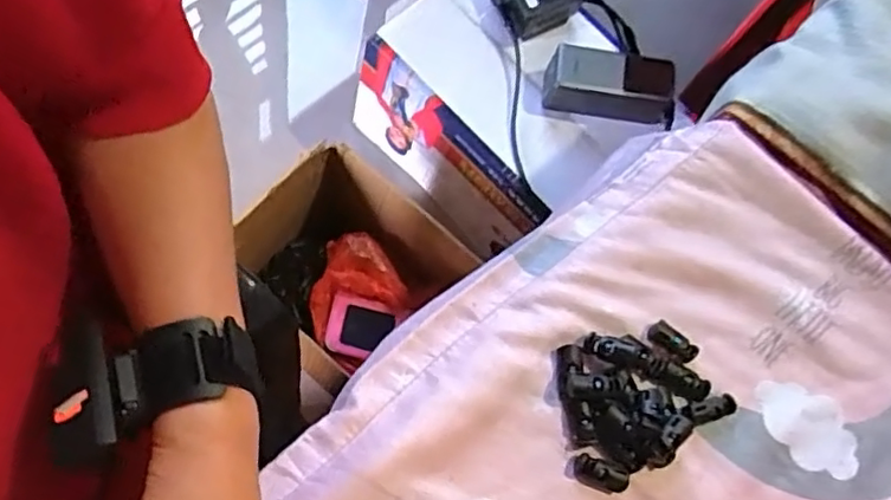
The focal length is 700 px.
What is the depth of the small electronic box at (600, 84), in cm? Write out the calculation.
Opposite edges: (543, 76), (676, 93)
Physical size ≈ 14.6 cm
Size in pixels = √((676 − 543)² + (93 − 76)²) = 134 px
Distance = focal length × physical size ÷ size in pixels = 700 × 14.6 ÷ 134 = 76.3 cm
